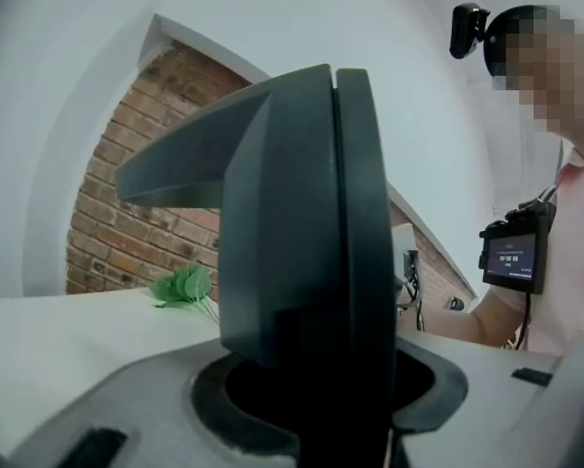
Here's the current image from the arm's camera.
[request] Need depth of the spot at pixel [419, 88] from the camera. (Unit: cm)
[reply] approximately 70.5 centimeters
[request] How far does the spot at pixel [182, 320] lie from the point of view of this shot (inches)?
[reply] approximately 15.1 inches
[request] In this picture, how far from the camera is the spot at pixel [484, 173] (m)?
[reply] approximately 1.321 meters
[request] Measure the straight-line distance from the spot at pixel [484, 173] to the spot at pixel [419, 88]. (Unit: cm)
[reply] approximately 162.9 centimeters
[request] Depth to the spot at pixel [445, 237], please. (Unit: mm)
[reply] approximately 1093 millimeters
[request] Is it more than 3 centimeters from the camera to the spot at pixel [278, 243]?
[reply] yes
